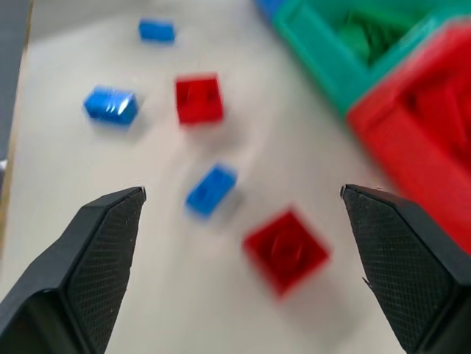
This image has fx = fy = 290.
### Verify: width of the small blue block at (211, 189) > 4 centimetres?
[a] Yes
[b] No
b

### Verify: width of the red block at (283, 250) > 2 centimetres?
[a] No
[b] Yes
b

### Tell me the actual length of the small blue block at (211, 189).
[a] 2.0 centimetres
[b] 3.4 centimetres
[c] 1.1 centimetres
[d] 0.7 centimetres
b

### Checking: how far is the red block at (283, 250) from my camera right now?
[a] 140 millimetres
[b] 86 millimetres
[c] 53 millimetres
a

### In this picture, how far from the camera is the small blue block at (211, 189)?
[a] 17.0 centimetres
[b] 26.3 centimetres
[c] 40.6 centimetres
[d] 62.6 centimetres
a

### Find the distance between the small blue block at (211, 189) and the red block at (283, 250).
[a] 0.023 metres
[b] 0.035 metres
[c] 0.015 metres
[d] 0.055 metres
d

